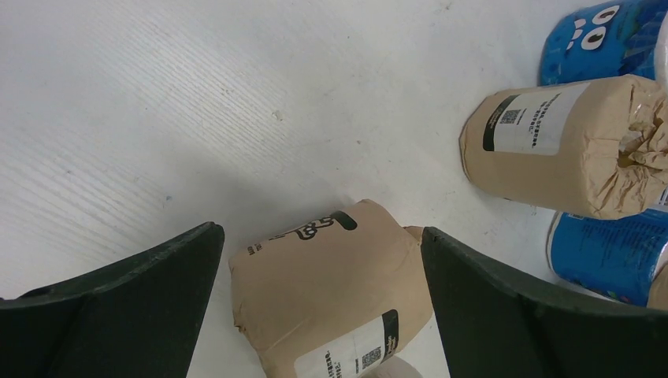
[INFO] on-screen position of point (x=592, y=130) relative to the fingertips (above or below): above
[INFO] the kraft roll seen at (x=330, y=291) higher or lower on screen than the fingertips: lower
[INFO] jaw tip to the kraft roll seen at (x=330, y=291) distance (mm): 61
